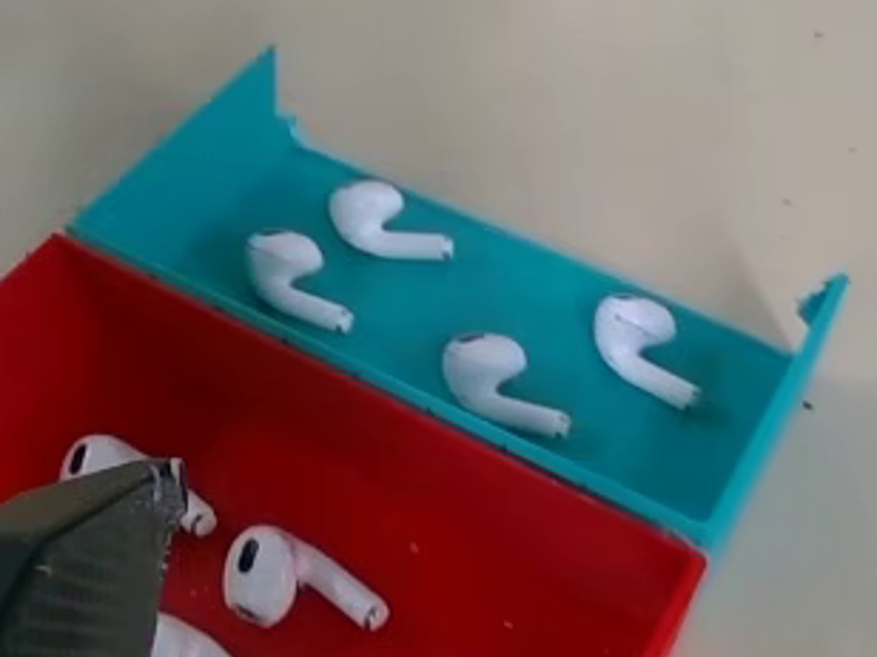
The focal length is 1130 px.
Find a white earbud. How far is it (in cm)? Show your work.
Location: (280, 257)
Edge pixels: (267, 231), (316, 324)
Apparent size = √((316 - 267)² + (324 - 231)²) = 105 px
Actual size ≈ 2.5 cm
Depth = focal length · actual size / apparent size = 1130 · 2.5 / 105 = 26.9 cm
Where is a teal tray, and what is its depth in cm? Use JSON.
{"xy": [234, 172], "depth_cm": 27.1}
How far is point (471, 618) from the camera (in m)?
0.223
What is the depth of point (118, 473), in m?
0.098
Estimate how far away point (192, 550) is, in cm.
23.0
